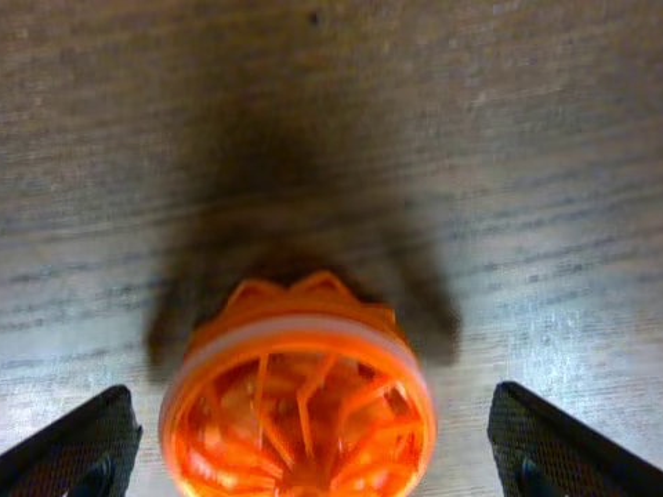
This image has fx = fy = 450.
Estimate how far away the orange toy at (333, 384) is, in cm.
7.9
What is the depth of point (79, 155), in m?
0.084
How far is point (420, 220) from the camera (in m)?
0.091
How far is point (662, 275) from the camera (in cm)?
9.8
